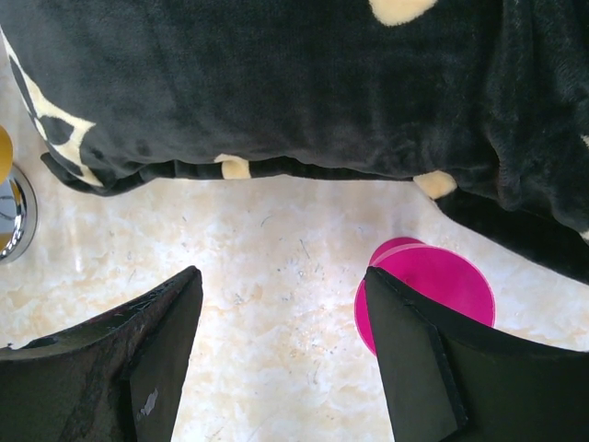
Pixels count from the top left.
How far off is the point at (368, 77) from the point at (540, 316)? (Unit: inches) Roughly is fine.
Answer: Just about 12 inches.
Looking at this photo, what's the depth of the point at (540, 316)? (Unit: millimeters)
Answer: Roughly 357 millimeters from the viewpoint.
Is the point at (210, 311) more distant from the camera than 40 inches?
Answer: Nope
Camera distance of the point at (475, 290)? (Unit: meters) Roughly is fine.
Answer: Roughly 0.22 meters from the viewpoint.
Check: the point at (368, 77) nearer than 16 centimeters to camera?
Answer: Nope
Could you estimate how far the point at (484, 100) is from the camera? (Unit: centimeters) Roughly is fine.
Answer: I'd estimate 22 centimeters.
